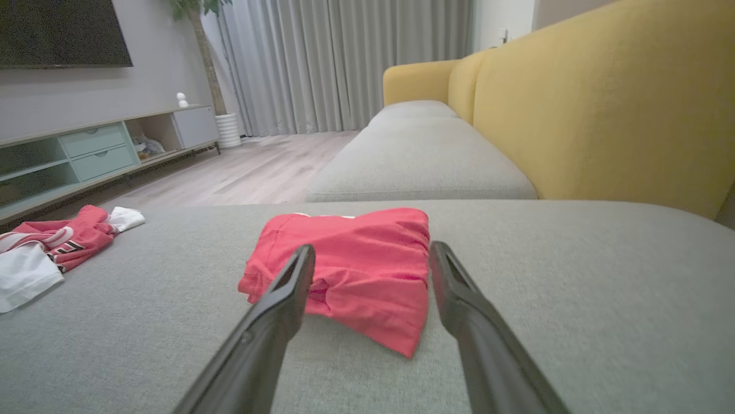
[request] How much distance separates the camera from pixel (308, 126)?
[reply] Looks like 3843mm.
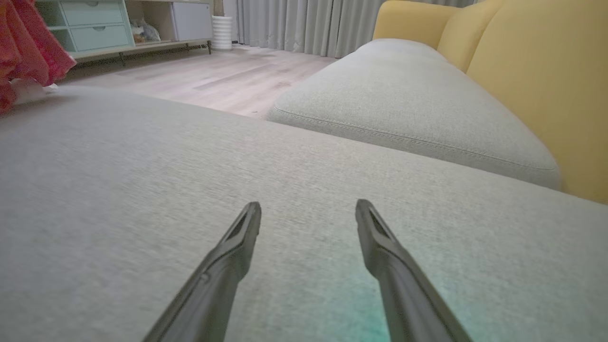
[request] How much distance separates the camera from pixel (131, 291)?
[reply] Looks like 98mm.
